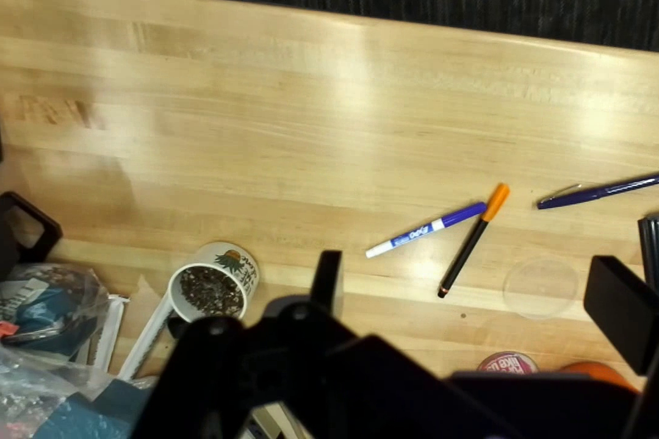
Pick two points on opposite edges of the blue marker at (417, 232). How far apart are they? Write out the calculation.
True size ≈ 13.6 cm
Endpoints: (366, 254), (485, 205)
Size in pixels = √((485 - 366)² + (254 - 205)²) = 129 px
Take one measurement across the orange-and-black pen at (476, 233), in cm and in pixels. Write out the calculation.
True size ≈ 14.3 cm
Endpoints: (439, 296), (506, 185)
Size in pixels = √((506 - 439)² + (296 - 185)²) = 130 px
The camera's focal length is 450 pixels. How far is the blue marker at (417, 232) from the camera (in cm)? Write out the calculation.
Distance = focal length × true size / size in pixels = 450 × 13.6 / 129 = 47.4 cm
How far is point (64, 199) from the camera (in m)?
0.482
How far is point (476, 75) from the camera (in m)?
0.409
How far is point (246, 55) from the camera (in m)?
0.412
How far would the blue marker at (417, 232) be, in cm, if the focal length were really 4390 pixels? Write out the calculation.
Distance = focal length × true size / size in pixels = 4390 × 13.6 / 129 = 462.8 cm
